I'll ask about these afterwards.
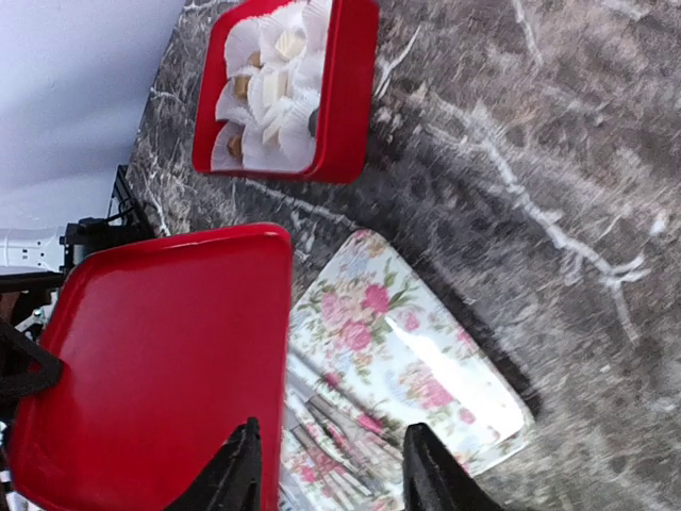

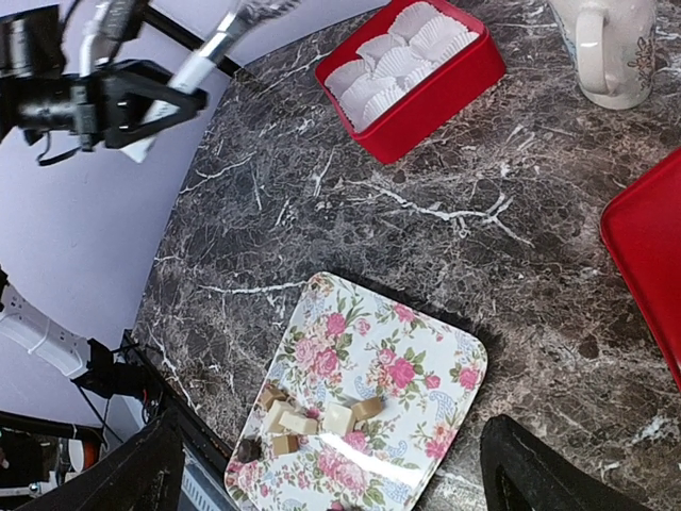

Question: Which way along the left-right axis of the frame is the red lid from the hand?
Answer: right

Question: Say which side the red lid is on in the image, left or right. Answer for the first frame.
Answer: left

